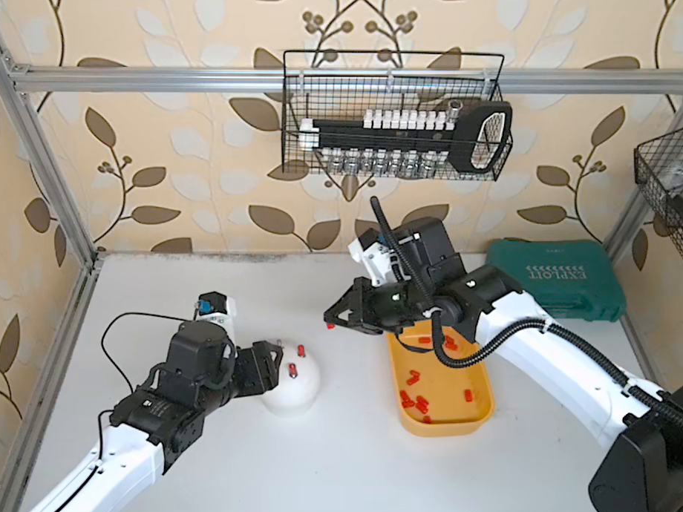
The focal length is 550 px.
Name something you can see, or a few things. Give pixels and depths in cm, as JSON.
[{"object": "socket set rail black", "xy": [474, 137], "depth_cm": 85.5}, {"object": "green plastic tool case", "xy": [570, 278], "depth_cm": 111.9}]
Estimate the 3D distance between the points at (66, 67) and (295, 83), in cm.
39.3
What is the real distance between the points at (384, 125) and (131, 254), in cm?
67.7
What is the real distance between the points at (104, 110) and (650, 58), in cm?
95.5
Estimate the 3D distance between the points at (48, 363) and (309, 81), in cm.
74.8
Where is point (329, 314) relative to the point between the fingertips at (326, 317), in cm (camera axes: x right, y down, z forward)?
0.4, -0.5, -1.3
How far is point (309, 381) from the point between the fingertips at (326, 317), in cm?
15.2
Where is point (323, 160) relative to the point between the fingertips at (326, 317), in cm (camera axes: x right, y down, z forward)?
-0.3, -25.2, 6.5
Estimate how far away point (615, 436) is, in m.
0.489
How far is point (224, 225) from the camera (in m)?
1.200
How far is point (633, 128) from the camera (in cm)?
101.5
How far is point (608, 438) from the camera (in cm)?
49.9
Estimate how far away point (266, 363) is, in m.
0.733
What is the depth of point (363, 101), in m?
0.951
